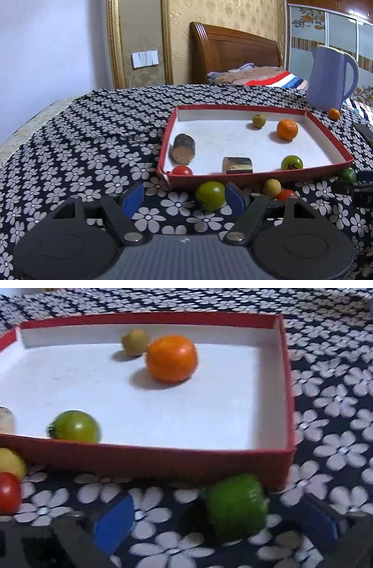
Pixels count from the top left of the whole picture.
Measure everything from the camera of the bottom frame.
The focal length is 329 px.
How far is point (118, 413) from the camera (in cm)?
24.9
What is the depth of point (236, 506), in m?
0.14
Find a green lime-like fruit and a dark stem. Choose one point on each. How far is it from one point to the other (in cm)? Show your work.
Green lime-like fruit: pixel (236, 506), depth ~ 13.7 cm
Dark stem: pixel (51, 430), depth ~ 19.3 cm
Offset across the image ~ 11.9 cm
Depth offset = 19.3 - 13.7 = 5.6 cm
Total distance = sqrt(offset across the image**2 + depth offset**2) = sqrt(11.9**2 + 5.6**2) = 13.2 cm
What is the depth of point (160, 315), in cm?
32.7
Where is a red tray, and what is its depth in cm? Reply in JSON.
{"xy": [182, 458], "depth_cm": 17.2}
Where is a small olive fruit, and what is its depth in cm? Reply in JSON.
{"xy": [134, 342], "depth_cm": 30.6}
